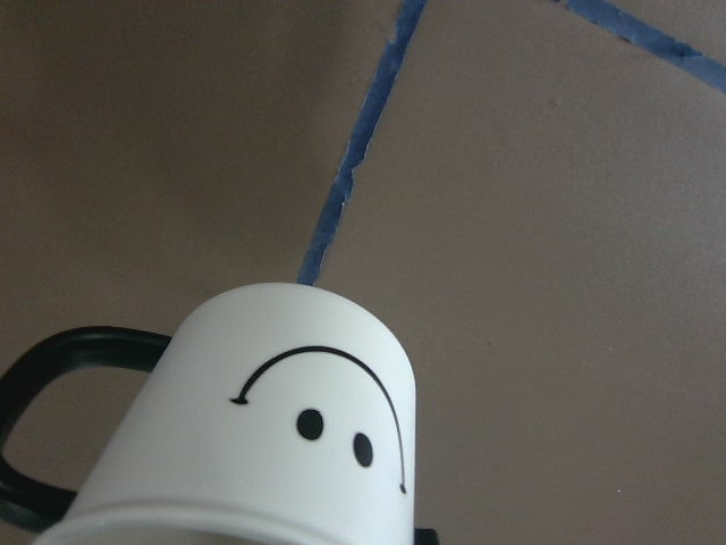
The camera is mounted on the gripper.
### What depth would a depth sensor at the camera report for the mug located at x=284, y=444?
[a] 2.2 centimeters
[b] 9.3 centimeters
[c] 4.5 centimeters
b

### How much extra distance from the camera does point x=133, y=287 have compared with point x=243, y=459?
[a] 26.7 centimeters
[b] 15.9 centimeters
b

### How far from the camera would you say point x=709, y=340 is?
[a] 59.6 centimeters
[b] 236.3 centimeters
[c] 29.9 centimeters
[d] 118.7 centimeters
c

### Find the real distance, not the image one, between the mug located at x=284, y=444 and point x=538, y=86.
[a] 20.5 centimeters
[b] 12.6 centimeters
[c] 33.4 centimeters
a

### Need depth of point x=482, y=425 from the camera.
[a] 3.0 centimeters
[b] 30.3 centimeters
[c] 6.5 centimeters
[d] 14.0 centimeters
b

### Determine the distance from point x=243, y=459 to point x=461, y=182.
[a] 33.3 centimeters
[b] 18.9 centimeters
b

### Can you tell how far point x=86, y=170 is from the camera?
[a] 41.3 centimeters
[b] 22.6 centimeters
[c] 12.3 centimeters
b

